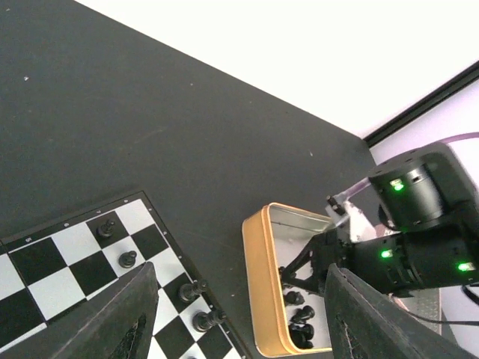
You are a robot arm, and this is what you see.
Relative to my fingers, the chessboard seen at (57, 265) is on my left.
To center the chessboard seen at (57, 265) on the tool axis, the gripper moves 6.3 inches to the left and 4.0 inches down.
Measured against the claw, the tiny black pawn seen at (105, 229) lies left.
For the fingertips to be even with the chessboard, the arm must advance 4.8 inches.
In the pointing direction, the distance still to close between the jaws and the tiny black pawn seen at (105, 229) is 6.3 inches.
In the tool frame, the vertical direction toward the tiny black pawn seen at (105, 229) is down.
